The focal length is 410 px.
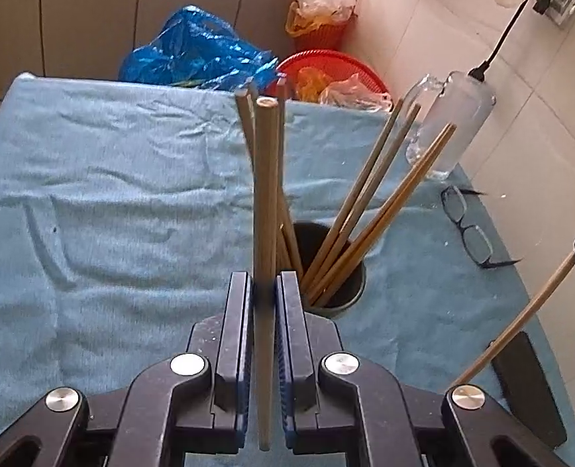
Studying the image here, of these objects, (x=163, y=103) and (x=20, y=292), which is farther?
(x=163, y=103)

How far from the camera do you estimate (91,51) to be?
1.268 meters

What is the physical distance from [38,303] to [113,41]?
1.284 meters

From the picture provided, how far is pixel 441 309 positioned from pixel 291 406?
40.8 centimetres

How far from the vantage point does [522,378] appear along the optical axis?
0.400 metres

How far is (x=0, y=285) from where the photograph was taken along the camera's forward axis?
0.984 ft

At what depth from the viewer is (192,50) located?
82.0cm

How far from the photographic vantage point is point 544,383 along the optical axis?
0.403 meters

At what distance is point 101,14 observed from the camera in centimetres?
115.8

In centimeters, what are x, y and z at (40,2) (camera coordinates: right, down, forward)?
(-85.6, -77.3, 105.1)

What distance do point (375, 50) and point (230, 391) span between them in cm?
116.9

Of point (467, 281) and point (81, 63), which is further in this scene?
point (81, 63)

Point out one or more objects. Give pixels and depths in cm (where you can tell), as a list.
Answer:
- cloth-covered worktop (55, 201): 37.0 cm
- dark holder (337, 301)
- leaning sticks (390, 212): 30.0 cm

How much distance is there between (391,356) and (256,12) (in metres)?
1.305

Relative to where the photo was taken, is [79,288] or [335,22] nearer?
[79,288]

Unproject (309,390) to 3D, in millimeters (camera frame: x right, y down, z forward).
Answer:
(5, 33, 80)

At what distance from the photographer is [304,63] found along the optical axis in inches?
36.95

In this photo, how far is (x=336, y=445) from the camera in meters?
0.075
